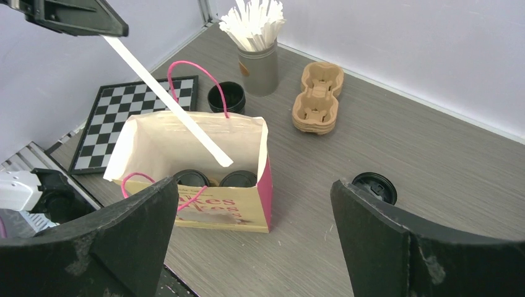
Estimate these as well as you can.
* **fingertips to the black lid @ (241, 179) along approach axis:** 8in.
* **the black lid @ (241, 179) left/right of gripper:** Left.
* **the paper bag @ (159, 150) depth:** 19in.
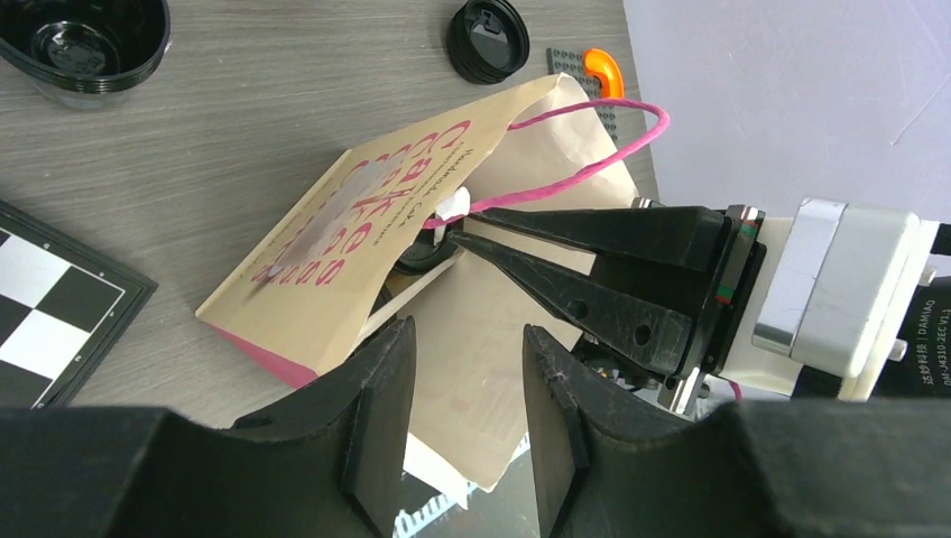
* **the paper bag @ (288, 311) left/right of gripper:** Left.
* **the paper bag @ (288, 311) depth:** 10in.
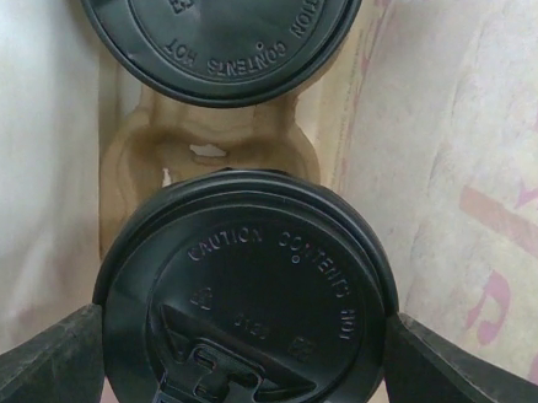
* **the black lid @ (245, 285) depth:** 6in.
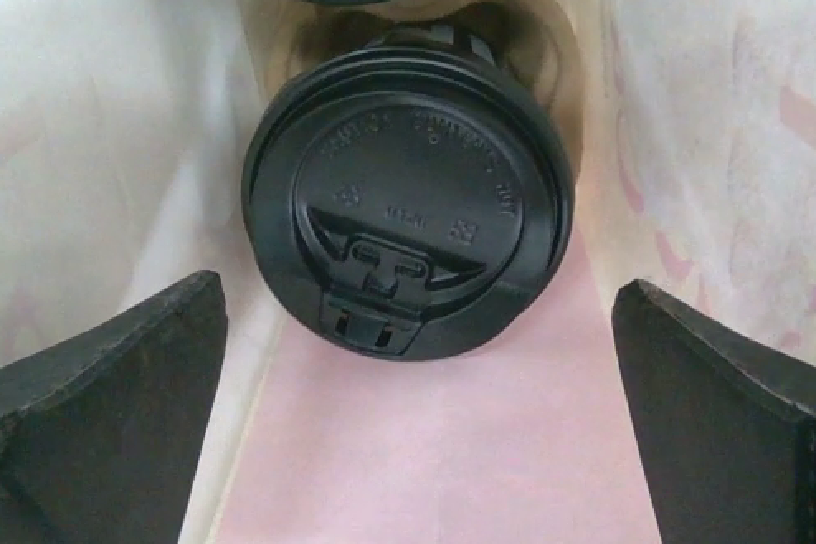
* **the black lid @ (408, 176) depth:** 7in.
